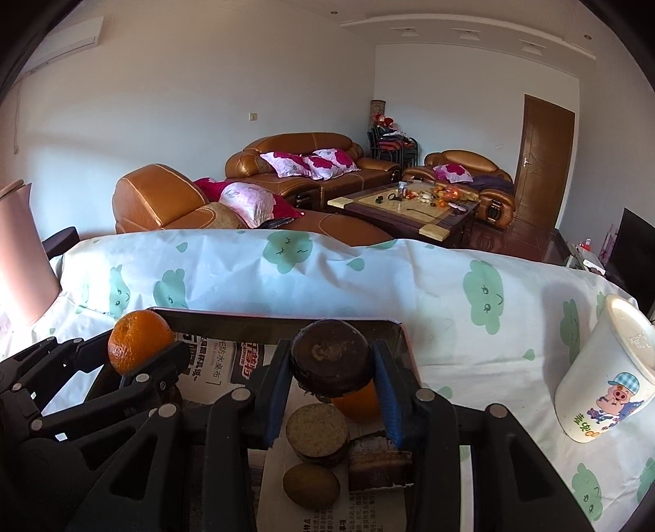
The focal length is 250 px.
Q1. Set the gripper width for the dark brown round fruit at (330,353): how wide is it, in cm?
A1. 3.5 cm

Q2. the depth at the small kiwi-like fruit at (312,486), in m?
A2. 0.092 m

